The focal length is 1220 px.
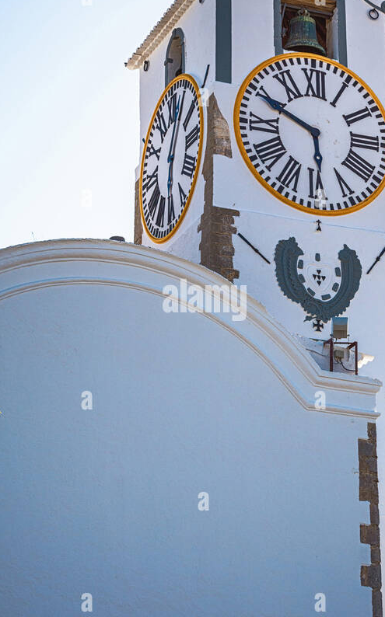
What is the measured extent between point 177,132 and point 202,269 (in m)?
9.46

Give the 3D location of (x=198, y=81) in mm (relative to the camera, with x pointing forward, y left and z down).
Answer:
(26322, -135, -4885)

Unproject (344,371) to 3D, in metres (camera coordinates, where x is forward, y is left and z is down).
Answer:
(20.07, -2.51, 1.04)

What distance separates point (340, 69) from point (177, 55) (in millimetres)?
4165

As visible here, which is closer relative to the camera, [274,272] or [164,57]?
[274,272]

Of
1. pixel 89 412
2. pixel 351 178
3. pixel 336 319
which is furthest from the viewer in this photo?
pixel 351 178

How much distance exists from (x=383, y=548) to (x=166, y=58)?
1267 cm

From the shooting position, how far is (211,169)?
81.2ft

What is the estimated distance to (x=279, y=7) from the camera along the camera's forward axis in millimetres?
26797

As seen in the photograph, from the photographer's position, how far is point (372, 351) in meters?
24.5

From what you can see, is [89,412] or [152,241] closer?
[89,412]

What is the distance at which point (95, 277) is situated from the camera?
17373 mm

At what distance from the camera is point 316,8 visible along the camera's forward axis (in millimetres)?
27730

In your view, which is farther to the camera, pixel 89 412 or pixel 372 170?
pixel 372 170

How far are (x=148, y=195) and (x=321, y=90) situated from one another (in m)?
4.90

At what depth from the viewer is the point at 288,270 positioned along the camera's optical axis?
24.5 meters

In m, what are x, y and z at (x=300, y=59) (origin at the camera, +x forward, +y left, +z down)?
(26.28, -2.32, -5.35)

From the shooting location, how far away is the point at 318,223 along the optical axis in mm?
25116

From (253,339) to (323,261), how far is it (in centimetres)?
694

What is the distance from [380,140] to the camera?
2638cm

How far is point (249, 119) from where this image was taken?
83.4 ft

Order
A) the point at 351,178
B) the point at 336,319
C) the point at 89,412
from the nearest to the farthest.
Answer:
the point at 89,412 < the point at 336,319 < the point at 351,178

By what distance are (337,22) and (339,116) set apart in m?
2.49
